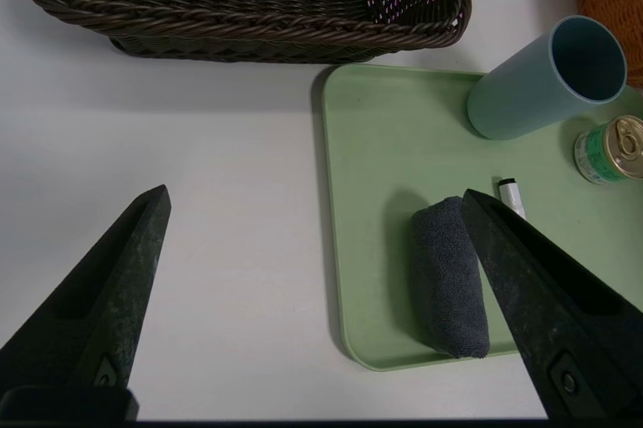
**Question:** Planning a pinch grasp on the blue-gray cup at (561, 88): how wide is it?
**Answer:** That'd be about 6.8 cm.

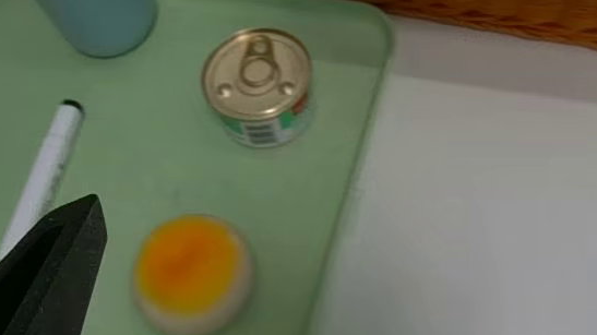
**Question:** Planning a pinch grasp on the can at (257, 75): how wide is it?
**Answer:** That'd be about 6.4 cm.

